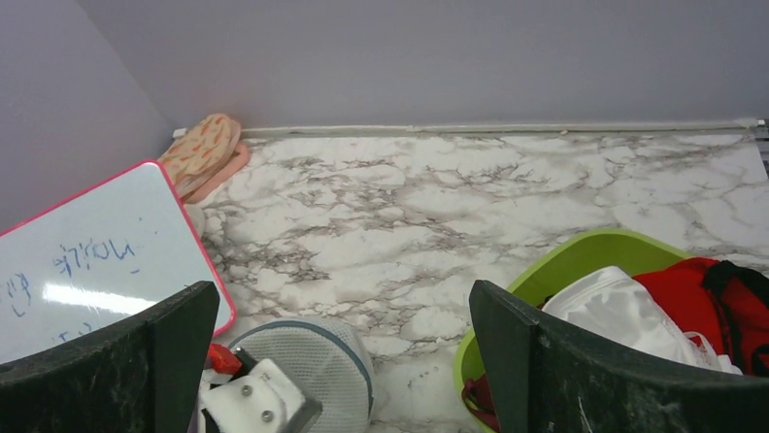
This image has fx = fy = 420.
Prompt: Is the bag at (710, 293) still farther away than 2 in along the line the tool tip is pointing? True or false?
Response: True

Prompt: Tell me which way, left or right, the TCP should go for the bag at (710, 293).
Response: Right

